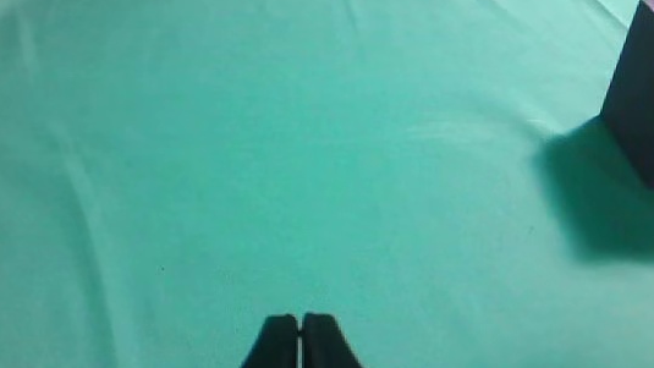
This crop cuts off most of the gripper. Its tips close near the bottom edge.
**Horizontal alignment with the cube near column 649, row 93 requires moving which way, left or right?
[A] right
[B] left**
[A]

**How far is the cube near column 649, row 93 in front of your fingers, counting only the direction they point?
[A] 0.15m
[B] 0.36m
[C] 0.23m**
[C]

